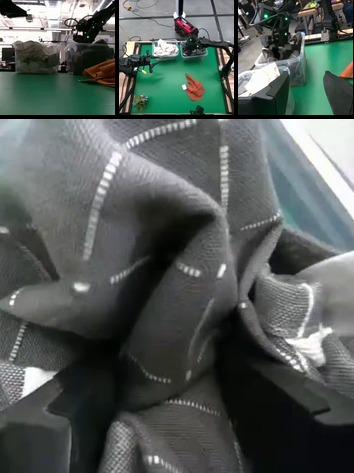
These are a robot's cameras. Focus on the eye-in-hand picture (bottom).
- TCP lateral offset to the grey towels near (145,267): left 0.9 centimeters
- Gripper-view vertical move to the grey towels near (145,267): up
